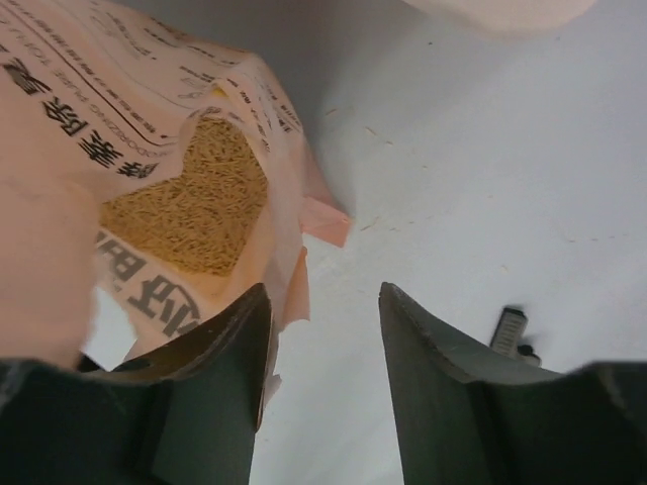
Looking at the spot at pixel (501, 70) and the spot at pixel (175, 353), the camera sits closer to the spot at pixel (175, 353).
The Euclidean distance from the spot at pixel (501, 70) to the spot at pixel (511, 277) measures 170 millimetres.
The depth of the spot at pixel (349, 373) is 370 millimetres.
